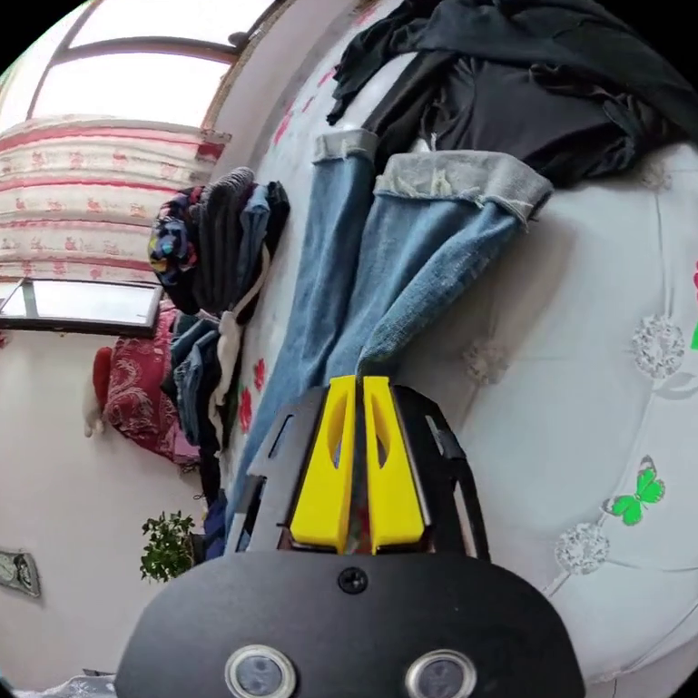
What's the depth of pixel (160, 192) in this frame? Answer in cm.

136.9 cm.

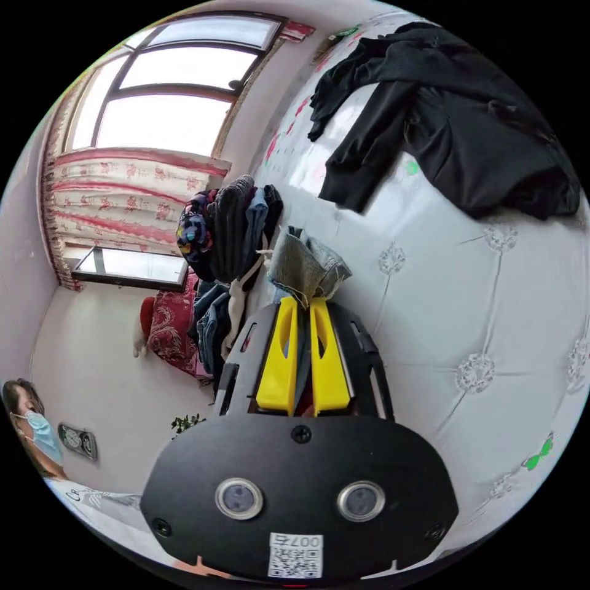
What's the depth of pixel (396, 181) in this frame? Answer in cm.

20.1 cm.

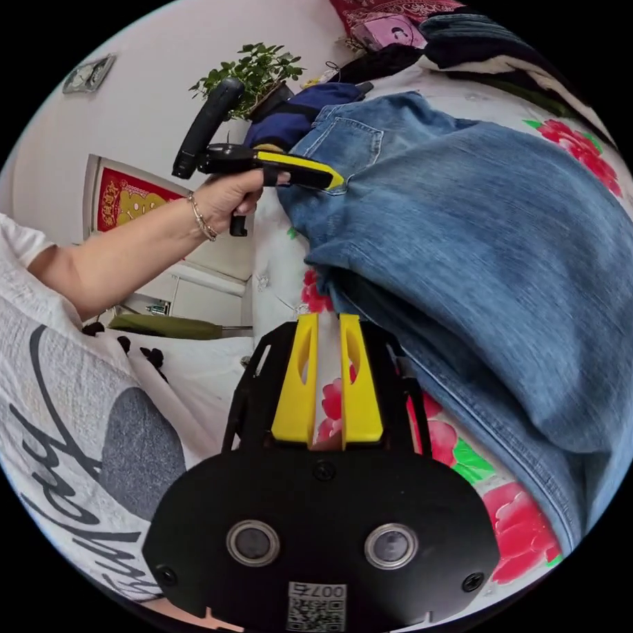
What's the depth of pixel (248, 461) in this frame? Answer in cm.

4.5 cm.

